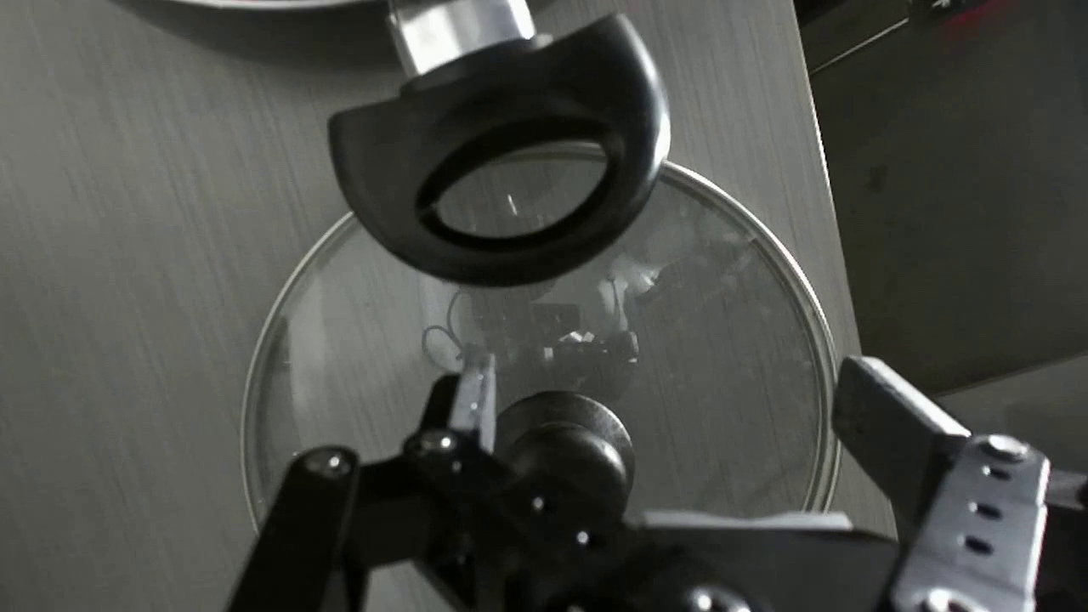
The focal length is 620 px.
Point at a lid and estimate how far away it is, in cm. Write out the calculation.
Location: (677, 330)
Opposite edges: (258, 343), (830, 338)
Size in the image = √((830 − 258)² + (343 − 338)²) = 572 px
True size ≈ 24.2 cm
Distance = focal length × true size ÷ size in the image = 620 × 24.2 ÷ 572 = 26.2 cm
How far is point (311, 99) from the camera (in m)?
0.25
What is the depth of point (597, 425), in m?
0.24
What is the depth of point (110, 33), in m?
0.24
